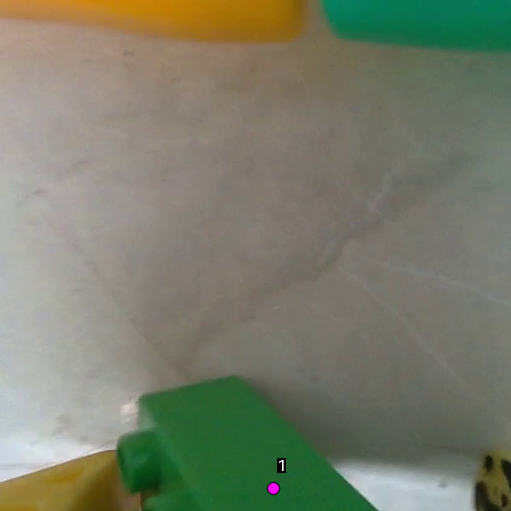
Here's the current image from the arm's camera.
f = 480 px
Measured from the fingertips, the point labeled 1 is 0.030 m away.
